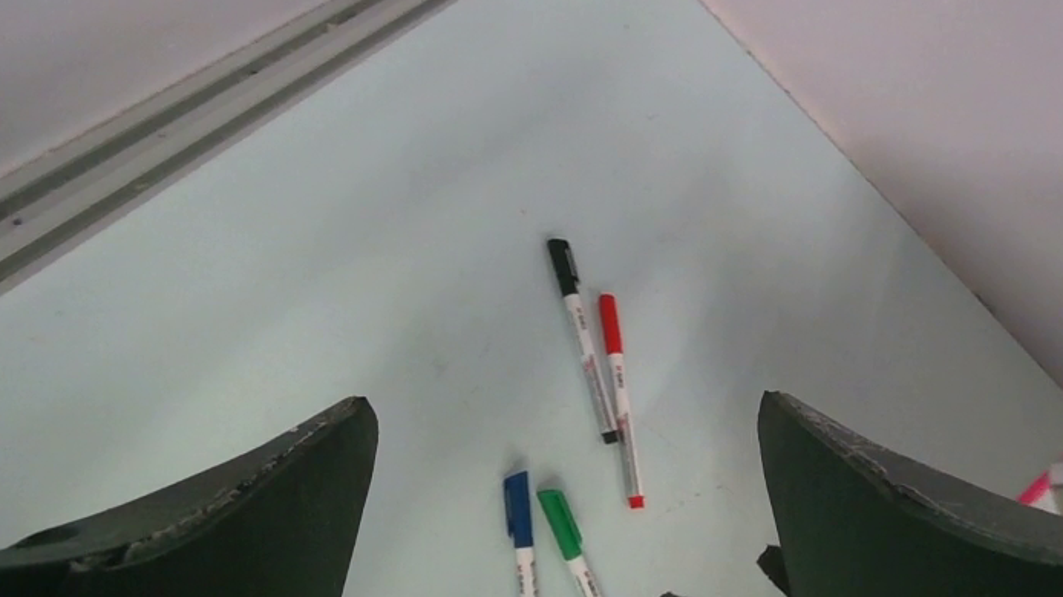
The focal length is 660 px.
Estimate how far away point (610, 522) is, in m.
0.40
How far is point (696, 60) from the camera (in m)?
0.60
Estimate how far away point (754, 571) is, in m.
0.44
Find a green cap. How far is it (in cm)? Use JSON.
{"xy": [552, 498], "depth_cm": 38.1}
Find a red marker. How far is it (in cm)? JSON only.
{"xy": [610, 325], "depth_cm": 44.1}
